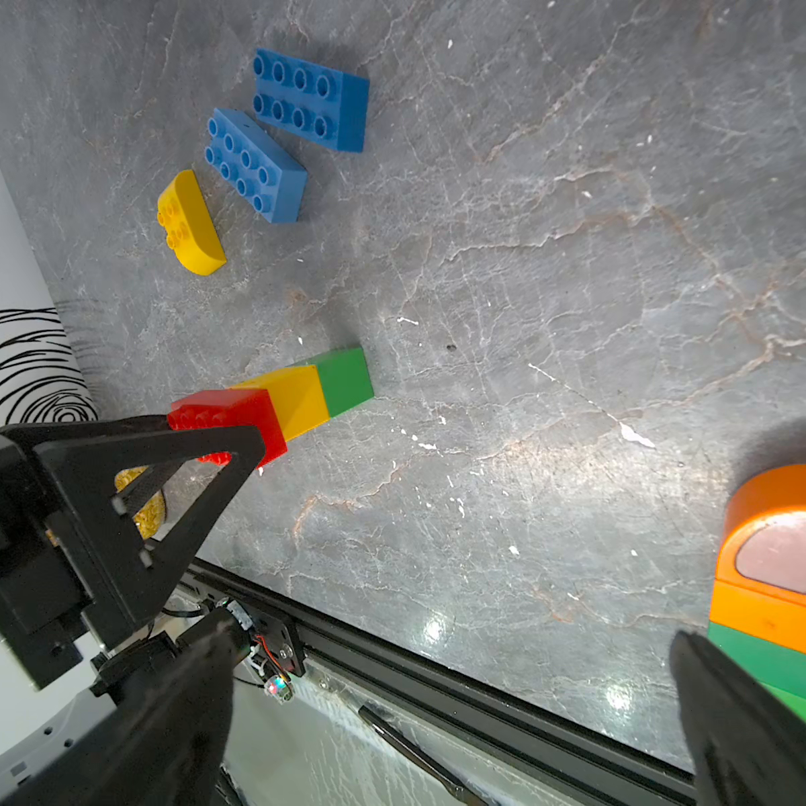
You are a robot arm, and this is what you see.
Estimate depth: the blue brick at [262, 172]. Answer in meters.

0.259 m

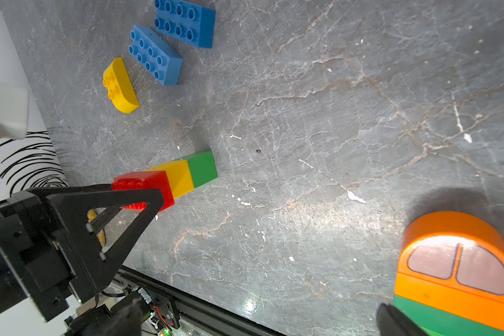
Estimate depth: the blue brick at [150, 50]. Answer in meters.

0.268 m

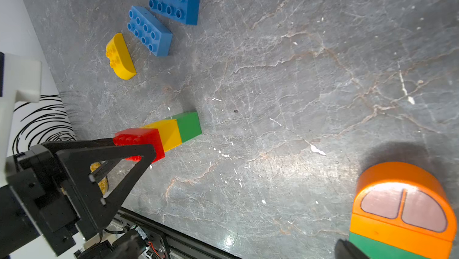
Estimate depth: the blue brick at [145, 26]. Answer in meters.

0.268 m

